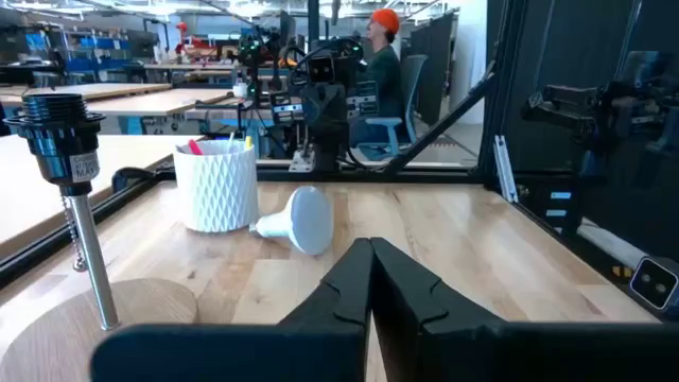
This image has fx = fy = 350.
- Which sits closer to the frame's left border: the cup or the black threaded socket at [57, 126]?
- the black threaded socket
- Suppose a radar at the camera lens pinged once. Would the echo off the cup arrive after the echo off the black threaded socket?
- yes
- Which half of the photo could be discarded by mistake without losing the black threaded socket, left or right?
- right
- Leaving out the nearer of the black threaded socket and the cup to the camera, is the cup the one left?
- yes
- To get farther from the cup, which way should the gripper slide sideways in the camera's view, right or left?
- right
